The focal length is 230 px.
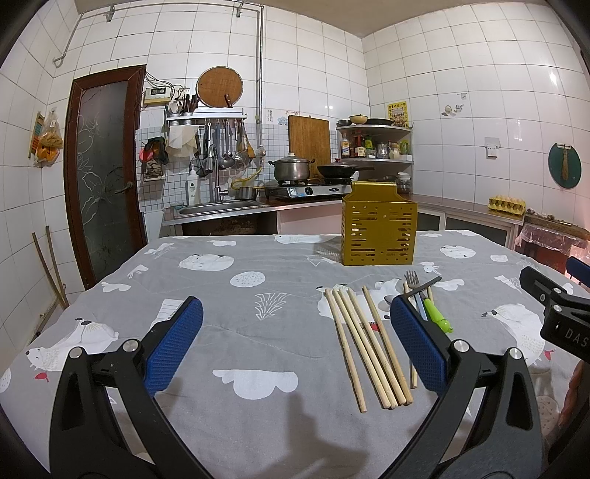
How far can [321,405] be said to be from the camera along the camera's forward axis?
153 mm

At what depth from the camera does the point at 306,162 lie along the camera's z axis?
149.2 centimetres

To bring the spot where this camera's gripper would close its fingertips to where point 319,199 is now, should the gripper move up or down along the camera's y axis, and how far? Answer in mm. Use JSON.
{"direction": "up", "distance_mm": 261}

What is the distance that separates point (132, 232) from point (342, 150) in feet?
6.483

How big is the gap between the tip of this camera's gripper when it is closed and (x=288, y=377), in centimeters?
11.6

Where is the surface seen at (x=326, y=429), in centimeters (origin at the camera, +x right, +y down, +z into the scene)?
(2.5, 15.2, 12.8)

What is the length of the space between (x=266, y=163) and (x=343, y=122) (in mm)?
916

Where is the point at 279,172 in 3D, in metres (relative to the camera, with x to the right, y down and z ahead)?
(-0.104, -0.422, 1.510)

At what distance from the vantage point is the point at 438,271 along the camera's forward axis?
1.280 ft

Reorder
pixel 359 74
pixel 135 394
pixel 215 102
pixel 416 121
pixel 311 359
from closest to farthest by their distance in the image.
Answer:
pixel 135 394 → pixel 311 359 → pixel 215 102 → pixel 416 121 → pixel 359 74

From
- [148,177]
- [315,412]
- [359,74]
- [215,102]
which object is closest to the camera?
[315,412]

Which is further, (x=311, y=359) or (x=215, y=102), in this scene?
(x=215, y=102)

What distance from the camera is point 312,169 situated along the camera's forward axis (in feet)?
6.489

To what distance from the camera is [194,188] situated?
4.789 feet

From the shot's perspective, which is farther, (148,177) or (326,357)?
(148,177)

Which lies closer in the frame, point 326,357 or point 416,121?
point 326,357

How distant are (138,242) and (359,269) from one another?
1.598 meters

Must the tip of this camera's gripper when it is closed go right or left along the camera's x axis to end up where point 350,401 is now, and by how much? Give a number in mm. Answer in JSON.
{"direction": "right", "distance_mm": 48}

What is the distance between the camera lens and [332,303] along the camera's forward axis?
31.4 cm

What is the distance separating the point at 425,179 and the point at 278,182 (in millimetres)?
1412

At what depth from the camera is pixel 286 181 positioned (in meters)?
1.535

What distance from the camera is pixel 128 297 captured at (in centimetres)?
29.3

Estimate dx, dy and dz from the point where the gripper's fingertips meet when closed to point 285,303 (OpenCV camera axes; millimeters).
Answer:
(-13, 65, 191)

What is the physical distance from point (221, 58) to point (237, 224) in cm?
139.6

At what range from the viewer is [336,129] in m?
2.060

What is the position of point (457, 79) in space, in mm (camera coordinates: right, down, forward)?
(1443, -1377, 1269)

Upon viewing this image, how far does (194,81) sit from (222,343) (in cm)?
180.8
